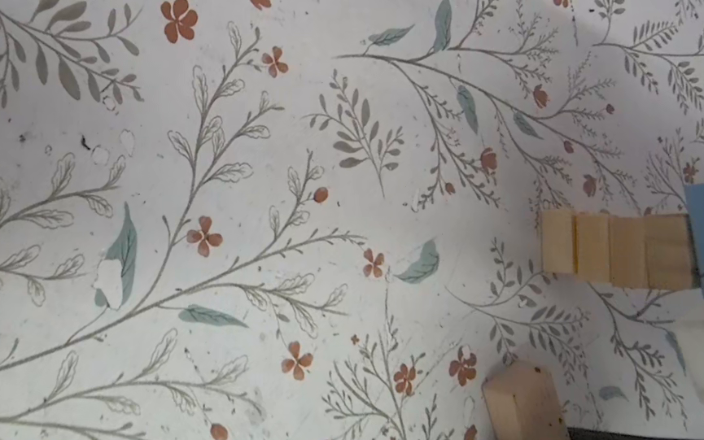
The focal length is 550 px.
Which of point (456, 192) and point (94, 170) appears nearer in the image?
point (94, 170)

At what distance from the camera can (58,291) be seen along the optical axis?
0.553 ft

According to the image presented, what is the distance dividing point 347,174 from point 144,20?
10.8 cm

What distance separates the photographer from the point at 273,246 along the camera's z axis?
0.228 m

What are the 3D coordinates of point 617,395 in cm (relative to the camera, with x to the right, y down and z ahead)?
(12.9, 8.6, 37.2)

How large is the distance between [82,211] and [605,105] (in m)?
0.309

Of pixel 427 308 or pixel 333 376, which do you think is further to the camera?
pixel 427 308

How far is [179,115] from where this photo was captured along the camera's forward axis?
201mm

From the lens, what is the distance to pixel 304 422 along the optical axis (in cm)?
23.6

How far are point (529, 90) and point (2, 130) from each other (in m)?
0.271

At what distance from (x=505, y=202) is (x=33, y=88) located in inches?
9.36

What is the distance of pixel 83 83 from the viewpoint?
175mm

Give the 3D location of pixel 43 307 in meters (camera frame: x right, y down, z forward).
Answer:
(-0.101, 0.029, 0.165)

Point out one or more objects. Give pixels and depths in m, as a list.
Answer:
- plain wood block (531,430): 0.301 m

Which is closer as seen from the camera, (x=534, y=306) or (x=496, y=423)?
(x=496, y=423)

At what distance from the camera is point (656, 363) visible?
397mm

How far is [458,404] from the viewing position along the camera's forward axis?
0.294 m

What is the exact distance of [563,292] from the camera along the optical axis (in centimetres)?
34.7
